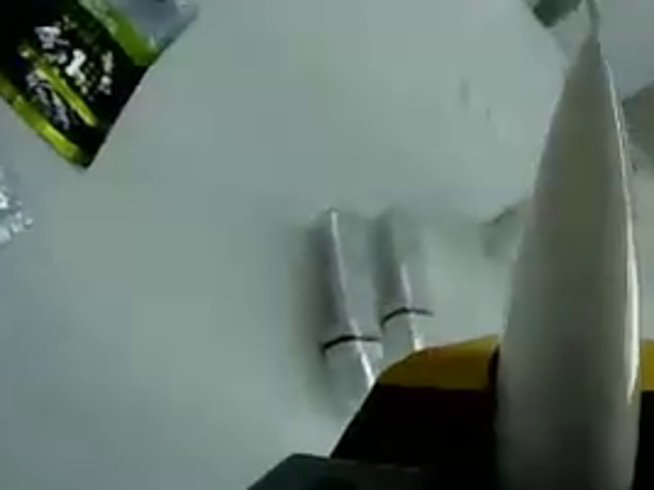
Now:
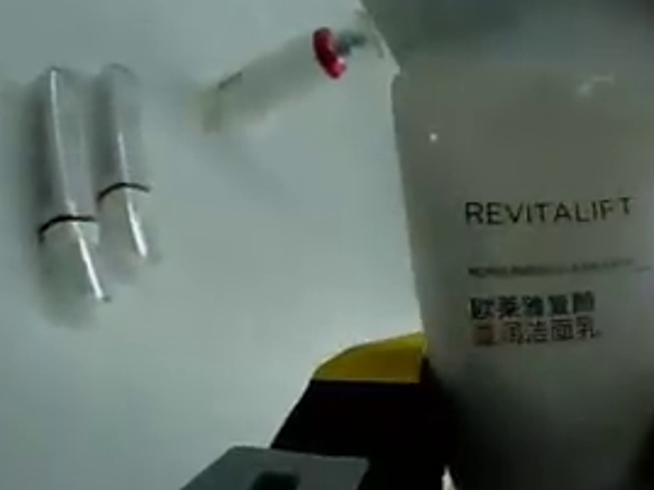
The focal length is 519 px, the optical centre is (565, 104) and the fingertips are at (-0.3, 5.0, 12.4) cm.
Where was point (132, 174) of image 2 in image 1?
[415, 300]
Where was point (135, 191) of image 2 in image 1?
[418, 315]
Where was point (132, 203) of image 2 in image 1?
[416, 326]
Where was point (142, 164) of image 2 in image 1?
[425, 291]
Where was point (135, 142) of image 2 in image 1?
[417, 272]
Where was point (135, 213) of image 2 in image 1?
[418, 334]
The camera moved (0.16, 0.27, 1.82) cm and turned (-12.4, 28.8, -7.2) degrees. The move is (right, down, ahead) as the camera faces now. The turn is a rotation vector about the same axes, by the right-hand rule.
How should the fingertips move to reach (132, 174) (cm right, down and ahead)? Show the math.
Match in image 1: (415, 300)
Lens distortion: too large to triangulate
Depth by eye ≈ 21.2 cm
Right of the camera ≈ -24.1 cm
Down from the camera ≈ 3.9 cm
From the fingertips = (right, down, depth) − fingertips = (-24.1, 3.9, 21.2) − (-0.3, 5.0, 12.4) = (-23.8, -1.1, 8.8) cm
Is that point where the fingertips would close? no
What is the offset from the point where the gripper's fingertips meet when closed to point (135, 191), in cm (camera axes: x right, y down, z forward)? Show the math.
Match in image 1: (418, 315)
Lens distortion: too large to triangulate
Depth by eye ≈ 21.0 cm
Right of the camera ≈ -23.8 cm
Down from the camera ≈ 4.8 cm
From the fingertips = (right, down, depth) − fingertips = (-23.8, 4.8, 21.0) − (-0.3, 5.0, 12.4) = (-23.5, -0.2, 8.6) cm
Is that point where the fingertips would close? no
